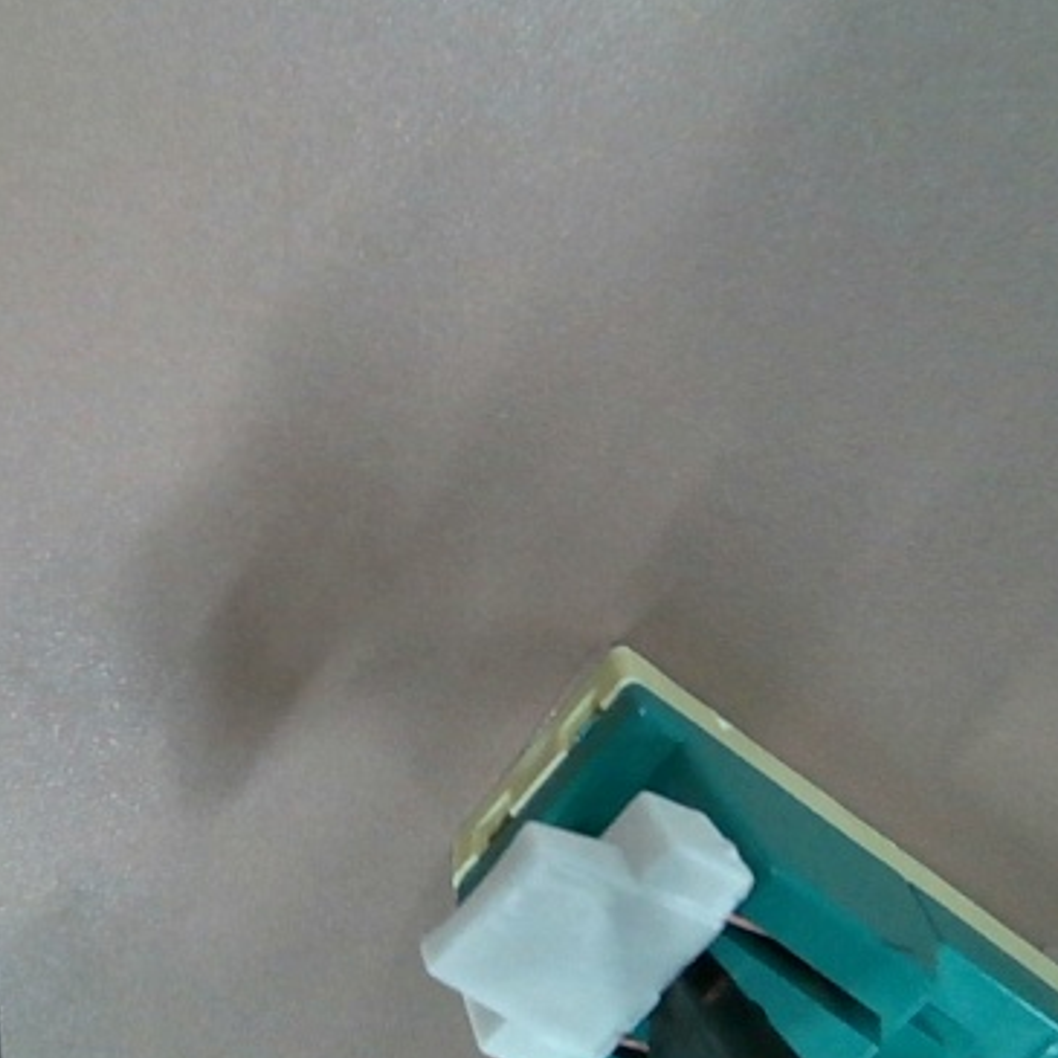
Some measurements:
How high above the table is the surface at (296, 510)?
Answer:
0.000 m
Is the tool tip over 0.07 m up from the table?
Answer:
No
